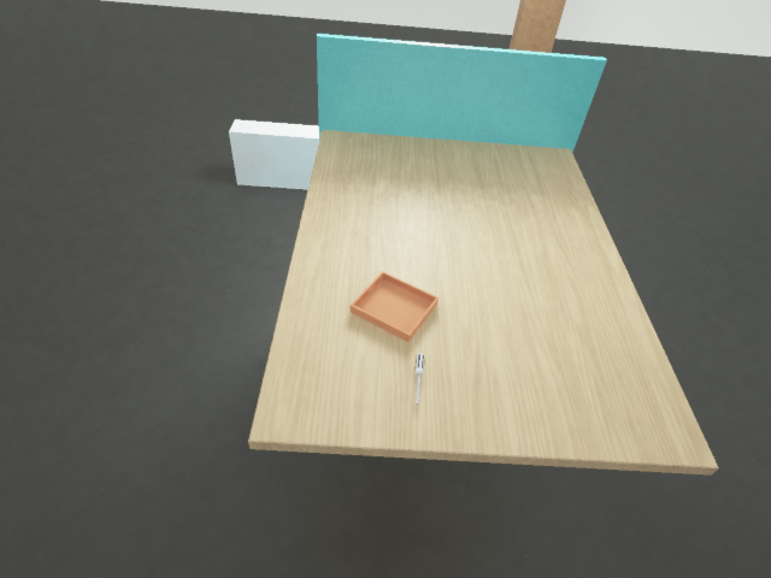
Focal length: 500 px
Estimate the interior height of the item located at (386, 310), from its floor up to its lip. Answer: 17 millimeters
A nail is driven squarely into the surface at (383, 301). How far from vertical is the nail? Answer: 0°
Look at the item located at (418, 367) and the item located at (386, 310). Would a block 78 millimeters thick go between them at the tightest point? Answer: no
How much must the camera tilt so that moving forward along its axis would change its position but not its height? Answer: 45°
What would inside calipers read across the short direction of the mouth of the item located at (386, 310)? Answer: 121 millimeters
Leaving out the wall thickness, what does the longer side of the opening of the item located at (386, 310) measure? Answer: 136 millimeters
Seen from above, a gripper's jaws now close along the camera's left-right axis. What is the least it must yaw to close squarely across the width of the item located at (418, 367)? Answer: 2°
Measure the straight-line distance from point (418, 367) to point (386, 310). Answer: 170 millimeters
